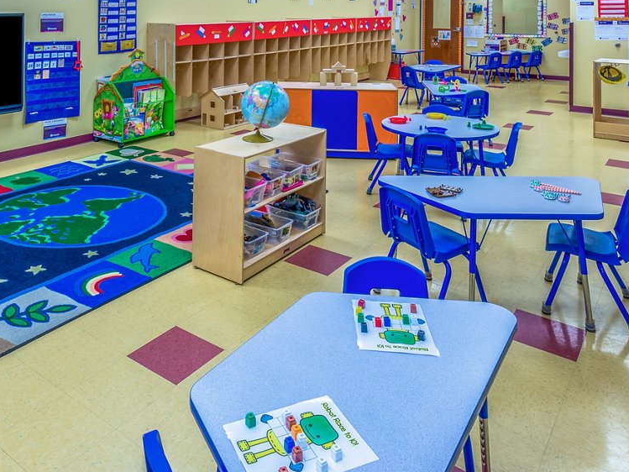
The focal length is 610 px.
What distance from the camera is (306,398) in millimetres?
1632

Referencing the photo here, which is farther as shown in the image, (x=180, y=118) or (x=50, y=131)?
(x=180, y=118)

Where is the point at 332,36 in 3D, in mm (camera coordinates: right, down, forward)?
(311, -3650, 11007)

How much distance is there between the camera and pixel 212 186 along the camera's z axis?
382cm

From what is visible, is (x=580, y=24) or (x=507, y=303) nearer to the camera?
(x=507, y=303)

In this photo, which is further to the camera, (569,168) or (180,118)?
(180,118)

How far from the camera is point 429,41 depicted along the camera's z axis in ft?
50.9

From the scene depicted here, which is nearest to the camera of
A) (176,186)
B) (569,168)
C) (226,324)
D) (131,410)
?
(131,410)

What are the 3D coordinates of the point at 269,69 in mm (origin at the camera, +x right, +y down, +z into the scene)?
(-740, -2700, 9670)

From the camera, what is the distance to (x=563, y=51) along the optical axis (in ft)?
45.8

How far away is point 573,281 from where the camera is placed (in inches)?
163

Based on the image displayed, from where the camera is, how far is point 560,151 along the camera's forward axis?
749 cm

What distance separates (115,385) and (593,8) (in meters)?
9.23

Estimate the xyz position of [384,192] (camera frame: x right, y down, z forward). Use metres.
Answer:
(0.39, -0.25, 3.52)

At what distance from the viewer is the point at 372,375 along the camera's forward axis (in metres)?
1.75

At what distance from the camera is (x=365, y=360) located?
1.81 m

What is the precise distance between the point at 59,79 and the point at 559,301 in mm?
5630

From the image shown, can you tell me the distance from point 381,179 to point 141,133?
14.1ft

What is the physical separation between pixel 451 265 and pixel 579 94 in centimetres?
716

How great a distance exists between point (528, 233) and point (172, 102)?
472 cm

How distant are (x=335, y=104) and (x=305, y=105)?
34cm

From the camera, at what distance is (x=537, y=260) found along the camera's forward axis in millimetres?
4464

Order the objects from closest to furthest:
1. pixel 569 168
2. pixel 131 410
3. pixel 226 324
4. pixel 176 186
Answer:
1. pixel 131 410
2. pixel 226 324
3. pixel 176 186
4. pixel 569 168
